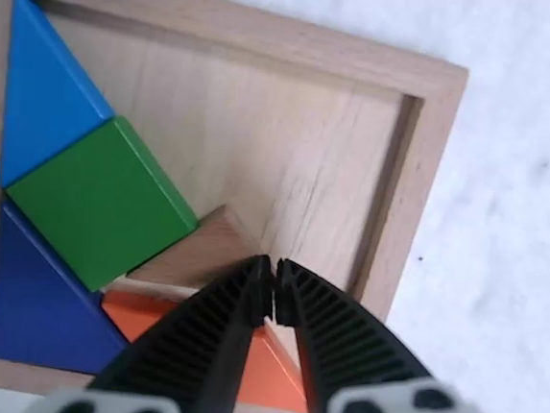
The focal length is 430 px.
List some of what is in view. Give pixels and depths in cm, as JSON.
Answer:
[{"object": "light blue triangle", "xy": [51, 92], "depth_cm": 10.5}, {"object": "dark blue triangle", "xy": [35, 304], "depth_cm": 12.1}, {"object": "green square", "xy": [99, 203], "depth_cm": 11.2}]

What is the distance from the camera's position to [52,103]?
0.105 m

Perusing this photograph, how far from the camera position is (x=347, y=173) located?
0.394ft

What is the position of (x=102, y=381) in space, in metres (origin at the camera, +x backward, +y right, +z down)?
(-0.082, -0.032, 0.033)

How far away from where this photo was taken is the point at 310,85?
11.4cm

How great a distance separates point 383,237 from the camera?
0.395 feet

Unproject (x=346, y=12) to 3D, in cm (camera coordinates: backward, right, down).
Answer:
(-11.0, 1.8, -4.9)

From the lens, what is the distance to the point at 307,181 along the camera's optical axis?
0.121 meters

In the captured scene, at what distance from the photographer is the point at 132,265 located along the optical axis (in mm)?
118

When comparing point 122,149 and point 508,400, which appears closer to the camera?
point 122,149

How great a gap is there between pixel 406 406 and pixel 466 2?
98 millimetres

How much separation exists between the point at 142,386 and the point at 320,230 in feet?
0.206

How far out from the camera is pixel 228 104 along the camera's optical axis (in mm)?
115

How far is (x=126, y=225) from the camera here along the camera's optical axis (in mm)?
114

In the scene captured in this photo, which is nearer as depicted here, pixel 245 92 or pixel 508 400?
pixel 245 92

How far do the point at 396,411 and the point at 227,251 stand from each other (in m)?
0.064

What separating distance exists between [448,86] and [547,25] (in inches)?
1.29
